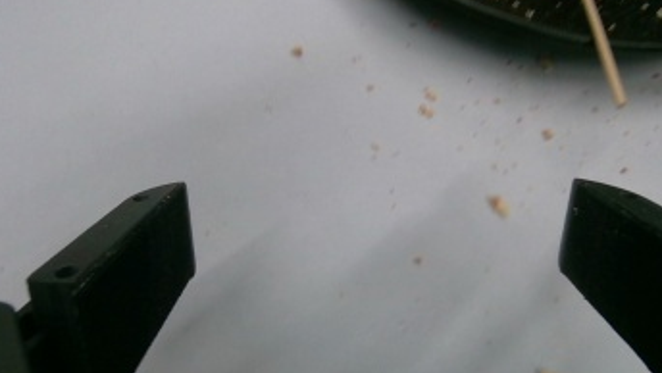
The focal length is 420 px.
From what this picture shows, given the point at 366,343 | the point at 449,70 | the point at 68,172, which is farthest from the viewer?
the point at 449,70

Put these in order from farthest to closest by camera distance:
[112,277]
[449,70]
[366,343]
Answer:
1. [449,70]
2. [366,343]
3. [112,277]

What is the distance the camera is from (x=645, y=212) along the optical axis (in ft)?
0.248

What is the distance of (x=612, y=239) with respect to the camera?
7.9 cm

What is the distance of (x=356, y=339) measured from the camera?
4.42 inches

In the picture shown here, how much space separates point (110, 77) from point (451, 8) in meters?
0.139

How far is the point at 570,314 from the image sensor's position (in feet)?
0.385

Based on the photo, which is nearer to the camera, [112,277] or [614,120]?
[112,277]

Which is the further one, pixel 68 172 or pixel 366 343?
pixel 68 172

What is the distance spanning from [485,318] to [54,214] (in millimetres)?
129

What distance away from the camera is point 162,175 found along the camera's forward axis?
0.133m

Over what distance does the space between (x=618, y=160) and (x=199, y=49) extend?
15.8cm

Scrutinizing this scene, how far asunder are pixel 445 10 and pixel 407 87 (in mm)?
49

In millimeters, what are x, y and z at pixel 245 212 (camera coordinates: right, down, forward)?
(-26, 8, 128)

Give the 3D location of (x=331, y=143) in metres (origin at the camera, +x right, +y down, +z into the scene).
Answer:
(0.000, -0.015, 0.142)

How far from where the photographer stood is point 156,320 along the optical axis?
0.259 feet

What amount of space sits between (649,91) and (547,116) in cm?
4.7

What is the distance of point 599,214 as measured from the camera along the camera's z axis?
8.2 centimetres

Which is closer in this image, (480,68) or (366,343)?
(366,343)

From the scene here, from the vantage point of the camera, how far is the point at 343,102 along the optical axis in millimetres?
150

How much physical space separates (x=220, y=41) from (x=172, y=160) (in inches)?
2.20

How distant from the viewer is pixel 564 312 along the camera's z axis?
0.385ft

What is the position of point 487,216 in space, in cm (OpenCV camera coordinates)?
(4.9, 0.9, 13.1)
